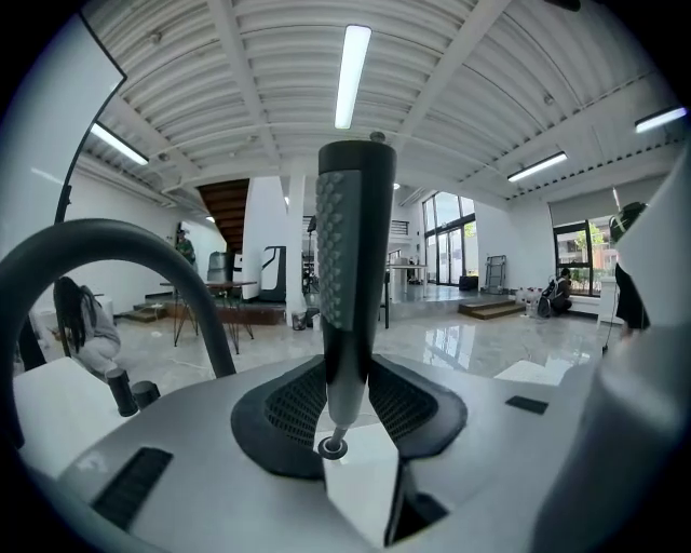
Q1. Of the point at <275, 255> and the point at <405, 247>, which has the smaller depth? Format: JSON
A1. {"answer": "point at <275, 255>"}

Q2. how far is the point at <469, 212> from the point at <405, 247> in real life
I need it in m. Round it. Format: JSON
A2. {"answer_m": 2.9}

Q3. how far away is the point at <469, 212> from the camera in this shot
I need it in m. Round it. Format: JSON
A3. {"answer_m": 5.1}

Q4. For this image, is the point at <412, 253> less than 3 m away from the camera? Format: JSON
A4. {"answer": false}

